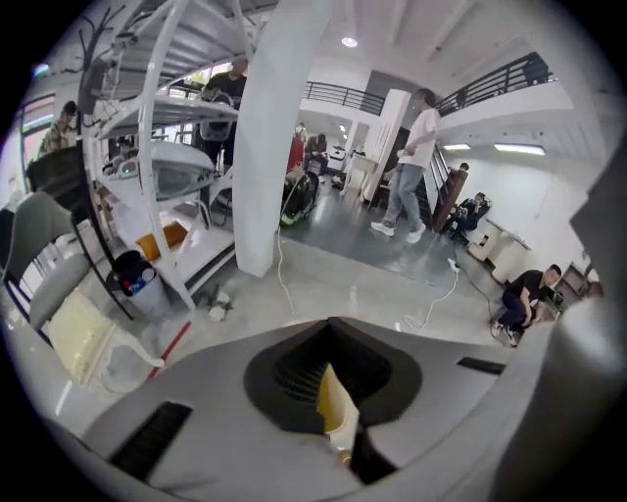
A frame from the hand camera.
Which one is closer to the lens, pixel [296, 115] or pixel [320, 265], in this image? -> Pixel [296, 115]
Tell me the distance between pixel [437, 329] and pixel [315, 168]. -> Roughly 315.8 cm
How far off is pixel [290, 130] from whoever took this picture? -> Roughly 65.8 cm
